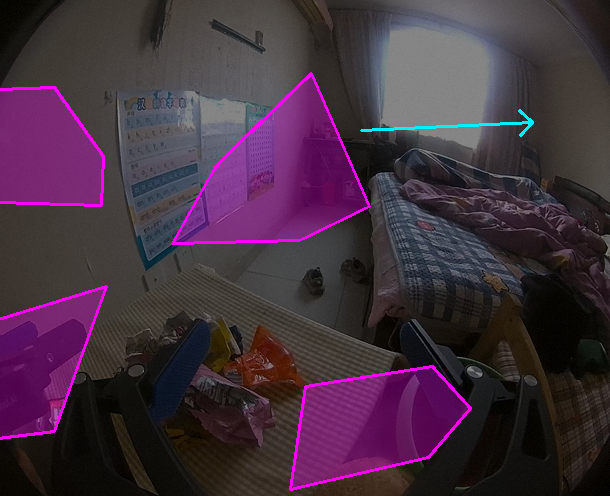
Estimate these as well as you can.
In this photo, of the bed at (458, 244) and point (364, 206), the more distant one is point (364, 206).
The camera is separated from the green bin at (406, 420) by 22.4 cm.
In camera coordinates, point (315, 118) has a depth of 232.6 cm.
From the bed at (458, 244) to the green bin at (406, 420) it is 64.7 cm.
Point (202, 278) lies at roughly 55.1 cm from the camera.
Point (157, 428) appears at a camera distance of 4.1 cm.
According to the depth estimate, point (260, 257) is 152.4 cm from the camera.
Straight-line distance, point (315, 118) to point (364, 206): 115.7 cm.
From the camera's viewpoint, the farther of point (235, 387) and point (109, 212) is point (109, 212).
